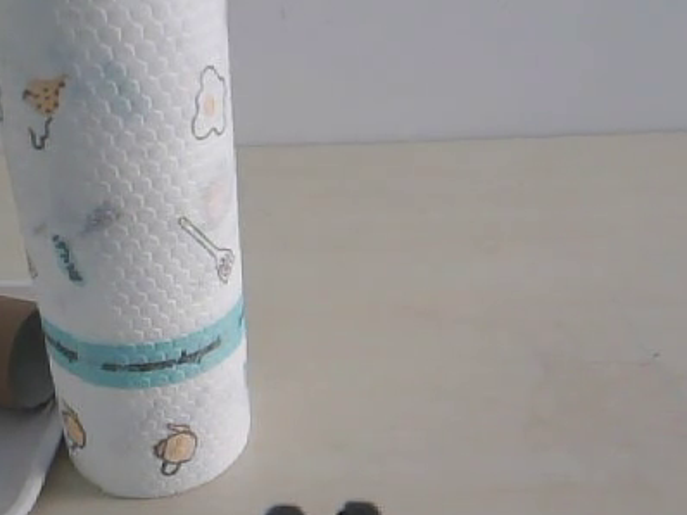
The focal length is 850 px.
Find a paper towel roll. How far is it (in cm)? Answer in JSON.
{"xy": [102, 49], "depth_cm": 26.3}
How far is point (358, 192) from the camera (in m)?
0.619
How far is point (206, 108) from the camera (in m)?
0.292
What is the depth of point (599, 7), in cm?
62.5
